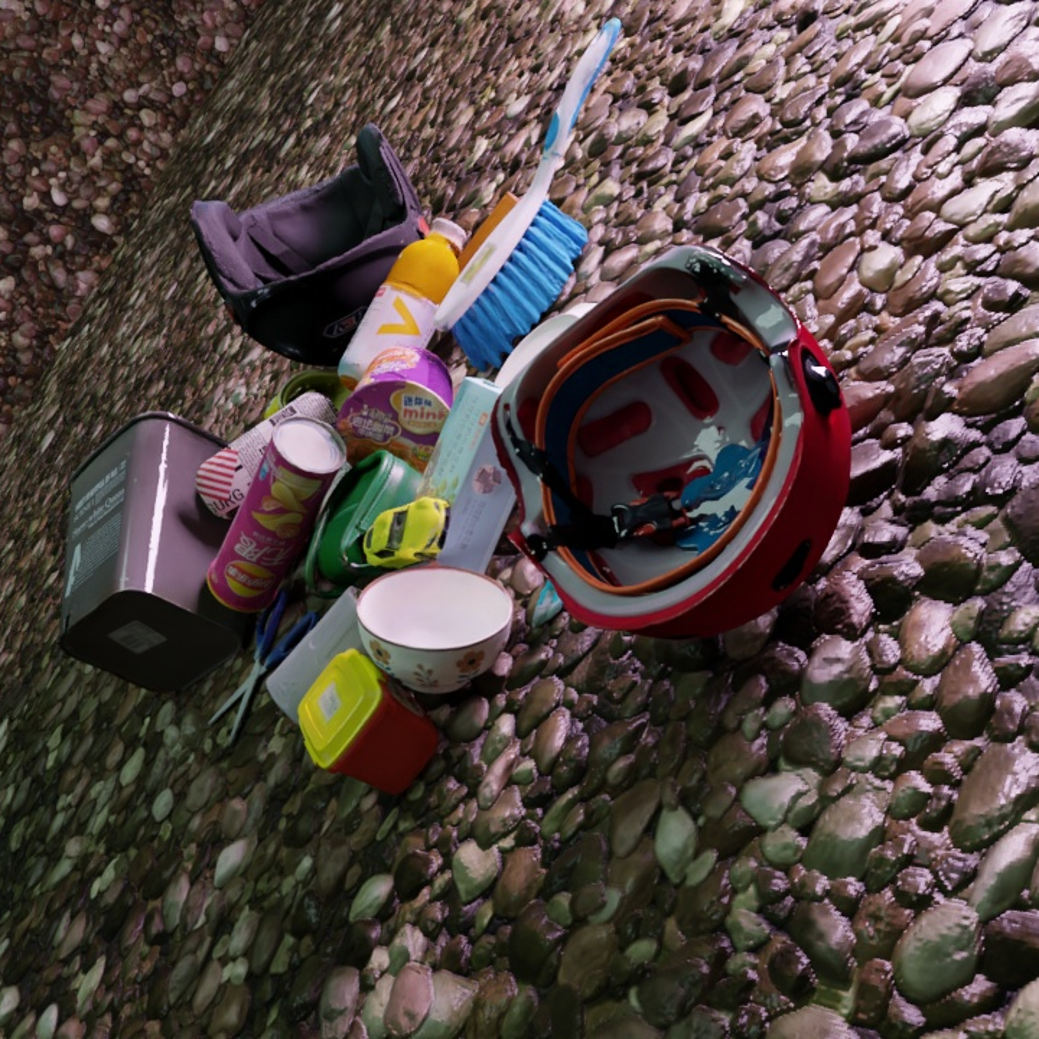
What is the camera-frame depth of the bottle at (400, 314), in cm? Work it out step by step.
Opposite edges: (444, 219), (353, 389)
Real size across the line of sight ≈ 19.0 cm
Apparent size = sqrt((444 - 353)^2 + (389 - 219)^2) = 193 px
Focal length ≈ 1320 px
Distance = focal length * real size / apparent size = 1320 * 19.0 / 193 = 129.9 cm
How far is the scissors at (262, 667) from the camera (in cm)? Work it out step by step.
Opposite edges: (314, 611), (223, 744)
Real size across the line of sight ≈ 15.4 cm
Apparent size = sqrt((314 - 223)^2 + (744 - 611)^2) = 161 px
Distance = focal length * real size / apparent size = 1320 * 15.4 / 161 = 126.3 cm
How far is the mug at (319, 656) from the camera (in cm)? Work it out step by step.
Opposite edges: (358, 591), (268, 694)
Real size across the line of sight ≈ 11.0 cm
Apparent size = sqrt((358 - 268)^2 + (694 - 591)^2) = 137 px
Distance = focal length * real size / apparent size = 1320 * 11.0 / 137 = 106.0 cm
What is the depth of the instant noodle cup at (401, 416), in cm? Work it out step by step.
Opposite edges: (418, 347), (418, 471)
Real size across the line of sight ≈ 11.4 cm
Apparent size = 471 - 347 = 124 px
Distance = focal length * real size / apparent size = 1320 * 11.4 / 124 = 121.4 cm
